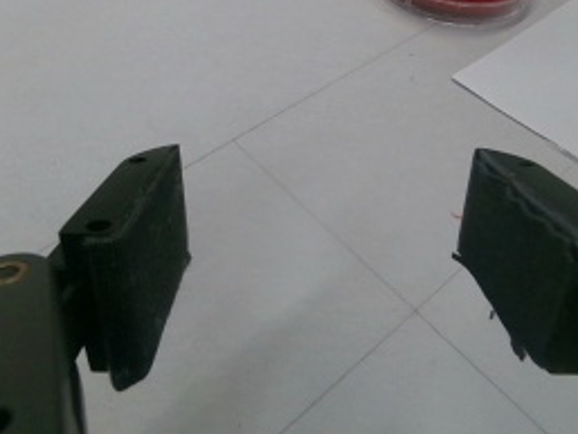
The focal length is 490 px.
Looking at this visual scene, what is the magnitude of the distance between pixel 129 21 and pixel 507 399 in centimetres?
21.8

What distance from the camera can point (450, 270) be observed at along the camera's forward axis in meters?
0.157

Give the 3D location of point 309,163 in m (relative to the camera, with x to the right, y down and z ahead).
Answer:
(0.008, -0.020, 0.182)

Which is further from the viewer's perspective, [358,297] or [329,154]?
[329,154]

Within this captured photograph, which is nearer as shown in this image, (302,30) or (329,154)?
(329,154)

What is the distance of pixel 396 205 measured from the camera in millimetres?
172

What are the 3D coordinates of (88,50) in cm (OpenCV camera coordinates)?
(-8.8, -7.3, 21.6)

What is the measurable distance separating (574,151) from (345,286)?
0.362 feet

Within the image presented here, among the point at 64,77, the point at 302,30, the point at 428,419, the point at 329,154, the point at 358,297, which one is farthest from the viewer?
the point at 302,30

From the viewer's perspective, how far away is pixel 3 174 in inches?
6.87

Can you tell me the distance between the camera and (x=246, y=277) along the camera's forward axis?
0.154 m

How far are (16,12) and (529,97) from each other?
0.235m

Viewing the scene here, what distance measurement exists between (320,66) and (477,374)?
140 mm

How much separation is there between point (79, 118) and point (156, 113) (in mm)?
29

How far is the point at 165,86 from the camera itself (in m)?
0.204

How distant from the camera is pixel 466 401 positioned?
133 millimetres

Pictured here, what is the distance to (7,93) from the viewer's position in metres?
0.199

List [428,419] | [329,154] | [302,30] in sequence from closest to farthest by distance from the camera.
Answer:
[428,419] → [329,154] → [302,30]

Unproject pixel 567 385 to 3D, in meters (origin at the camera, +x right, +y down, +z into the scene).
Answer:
(0.079, 0.048, 0.136)

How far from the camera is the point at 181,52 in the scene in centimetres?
21.7

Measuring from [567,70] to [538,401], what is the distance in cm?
15.3

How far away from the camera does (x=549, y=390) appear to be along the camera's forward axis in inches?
5.32

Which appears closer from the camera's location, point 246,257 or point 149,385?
point 149,385
